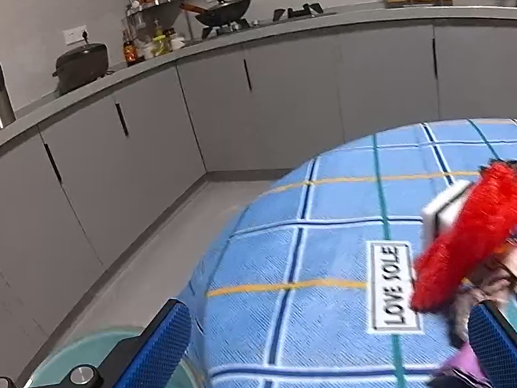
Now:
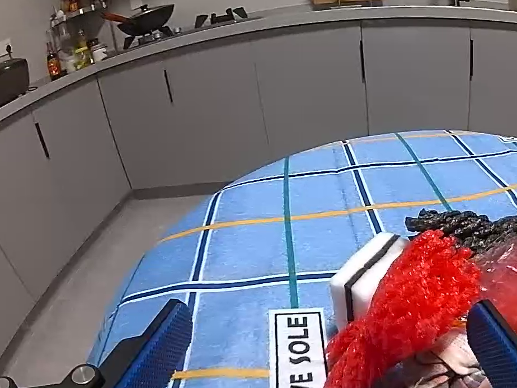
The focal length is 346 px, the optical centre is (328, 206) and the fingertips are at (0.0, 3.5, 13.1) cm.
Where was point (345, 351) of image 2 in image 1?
[430, 260]
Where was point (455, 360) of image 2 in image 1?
[514, 266]
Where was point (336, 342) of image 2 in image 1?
[423, 256]
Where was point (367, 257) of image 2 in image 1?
[450, 195]
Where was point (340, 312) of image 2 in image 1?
[429, 232]
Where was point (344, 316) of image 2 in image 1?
[431, 235]
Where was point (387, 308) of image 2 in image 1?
[465, 220]
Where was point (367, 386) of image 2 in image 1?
[446, 290]
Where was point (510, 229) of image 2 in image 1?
out of view
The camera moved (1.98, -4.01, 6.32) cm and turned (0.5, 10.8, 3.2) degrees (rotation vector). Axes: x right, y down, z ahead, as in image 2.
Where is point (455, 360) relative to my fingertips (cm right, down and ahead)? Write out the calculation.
Same point in image 1: (514, 266)
Lens distortion: too large to triangulate
Depth by eye: about 14.0 cm
Right of the camera: about 5.8 cm
Down from the camera: about 7.1 cm
From the fingertips = (right, down, depth) - fingertips = (5.8, 7.1, 14.0) - (0.0, 3.5, 13.1) = (5.8, 3.6, 0.9) cm
Between the fingers? no
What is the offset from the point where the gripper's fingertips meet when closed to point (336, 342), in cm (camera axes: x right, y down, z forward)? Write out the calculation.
Same point in image 1: (423, 256)
Lens distortion: too large to triangulate
Depth by eye: about 17.8 cm
Right of the camera: about 0.5 cm
Down from the camera: about 7.4 cm
From the fingertips = (right, down, depth) - fingertips = (0.5, 7.4, 17.8) - (0.0, 3.5, 13.1) = (0.5, 3.9, 4.7) cm
Between the fingers? no
